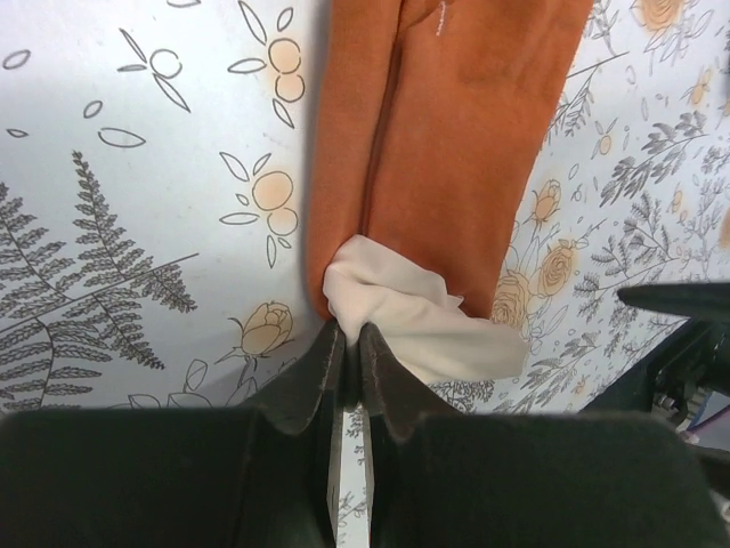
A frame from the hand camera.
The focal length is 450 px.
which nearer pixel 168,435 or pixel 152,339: Pixel 168,435.
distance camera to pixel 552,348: 9.7 in.
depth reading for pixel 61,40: 3.7 in.
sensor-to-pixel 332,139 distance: 5.1 in.
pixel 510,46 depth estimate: 5.8 in.
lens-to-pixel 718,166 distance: 11.6 in.
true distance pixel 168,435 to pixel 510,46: 6.3 in.
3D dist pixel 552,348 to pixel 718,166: 7.1 in.
